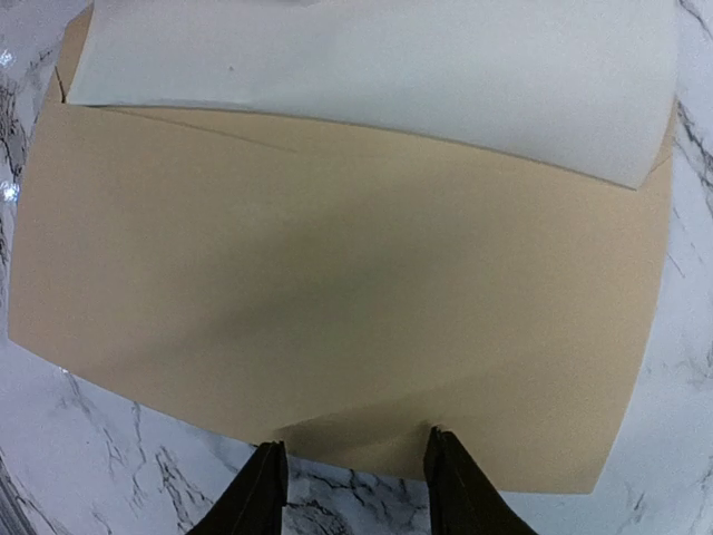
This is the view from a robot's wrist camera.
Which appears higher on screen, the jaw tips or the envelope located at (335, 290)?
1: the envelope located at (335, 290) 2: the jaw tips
1

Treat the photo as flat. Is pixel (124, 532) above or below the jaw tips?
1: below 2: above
1

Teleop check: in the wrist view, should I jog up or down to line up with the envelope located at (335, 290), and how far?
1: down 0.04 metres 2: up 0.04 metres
2

